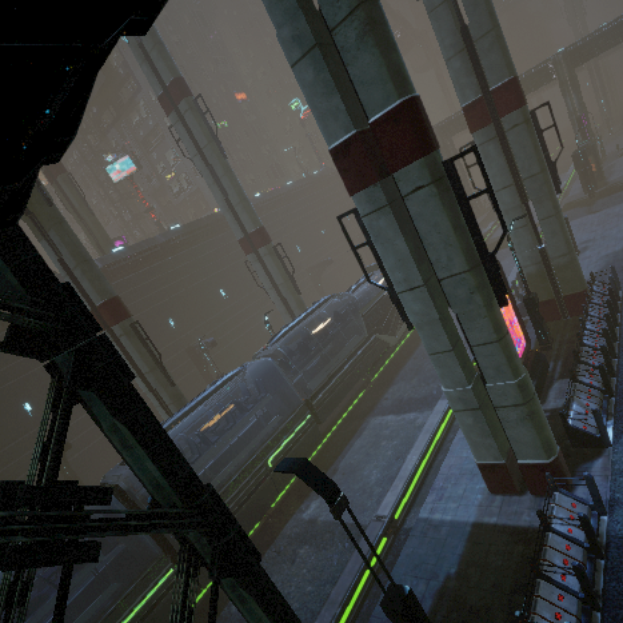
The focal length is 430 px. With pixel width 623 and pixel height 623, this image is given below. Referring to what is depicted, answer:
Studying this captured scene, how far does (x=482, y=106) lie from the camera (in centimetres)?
1724

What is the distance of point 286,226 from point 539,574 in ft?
142

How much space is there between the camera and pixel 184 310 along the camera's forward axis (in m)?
37.0

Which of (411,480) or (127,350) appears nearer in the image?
(411,480)

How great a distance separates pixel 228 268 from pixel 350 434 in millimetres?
24206

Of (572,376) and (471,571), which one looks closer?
(471,571)

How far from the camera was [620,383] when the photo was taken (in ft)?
43.2

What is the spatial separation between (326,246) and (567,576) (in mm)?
46311

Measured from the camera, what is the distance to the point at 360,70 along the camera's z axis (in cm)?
874

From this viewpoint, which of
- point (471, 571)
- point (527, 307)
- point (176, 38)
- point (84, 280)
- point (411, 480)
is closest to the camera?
point (471, 571)

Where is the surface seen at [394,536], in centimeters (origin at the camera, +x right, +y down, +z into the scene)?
(272, 741, 1328)

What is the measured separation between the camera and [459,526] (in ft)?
36.6

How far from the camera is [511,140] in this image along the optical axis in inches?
675

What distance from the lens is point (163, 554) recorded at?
13.5m

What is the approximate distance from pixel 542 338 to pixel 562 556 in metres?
10.5

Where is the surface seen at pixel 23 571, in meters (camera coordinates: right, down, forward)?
(-3.24, 2.94, 4.79)

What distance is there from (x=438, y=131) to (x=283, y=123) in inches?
1213

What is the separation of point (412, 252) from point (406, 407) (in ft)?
42.6

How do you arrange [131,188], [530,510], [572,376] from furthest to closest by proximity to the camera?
[131,188] > [572,376] > [530,510]

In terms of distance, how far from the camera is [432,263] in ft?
31.5

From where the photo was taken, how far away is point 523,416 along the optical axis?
9961mm

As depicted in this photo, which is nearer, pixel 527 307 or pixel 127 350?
pixel 527 307

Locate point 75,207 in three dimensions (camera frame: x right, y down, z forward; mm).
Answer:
(-18965, -8214, 36634)
